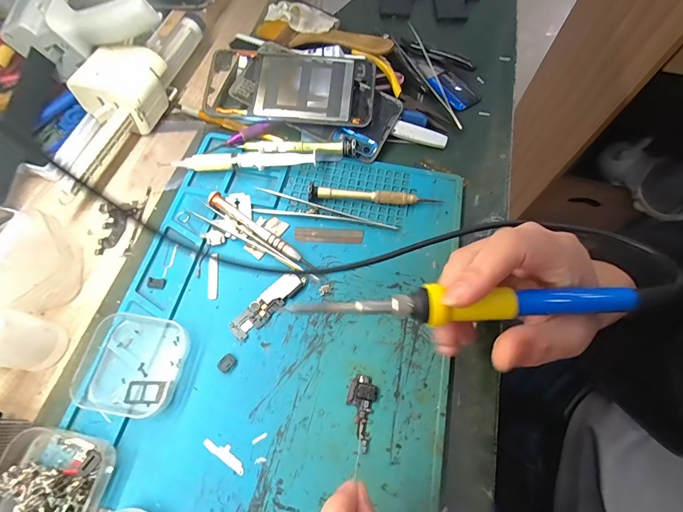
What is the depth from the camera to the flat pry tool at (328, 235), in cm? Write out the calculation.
Edges: (294, 234), (363, 237)
True size across the line of sight: about 5.8 cm
Apparent size = sqrt((363 - 294)^2 + (237 - 234)^2) = 69 px
Focal length: about 340 px
Distance = focal length * true size / apparent size = 340 * 5.8 / 69 = 28.6 cm
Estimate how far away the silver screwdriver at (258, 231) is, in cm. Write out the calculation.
Edges: (209, 194), (306, 269)
True size across the line of sight: about 10.1 cm
Apparent size = sqrt((306 - 209)^2 + (269 - 194)^2) = 123 px
Distance = focal length * true size / apparent size = 340 * 10.1 / 123 = 27.9 cm
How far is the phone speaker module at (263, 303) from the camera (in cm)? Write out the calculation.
Edges: (234, 335), (297, 276)
True size across the line of sight: about 6.6 cm
Apparent size = sqrt((297 - 234)^2 + (335 - 276)^2) = 86 px
Distance = focal length * true size / apparent size = 340 * 6.6 / 86 = 26.1 cm
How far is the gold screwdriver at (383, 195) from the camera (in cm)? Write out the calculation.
Edges: (308, 193), (442, 201)
True size across the line of sight: about 11.6 cm
Apparent size = sqrt((442 - 308)^2 + (201 - 193)^2) = 134 px
Distance = focal length * true size / apparent size = 340 * 11.6 / 134 = 29.4 cm
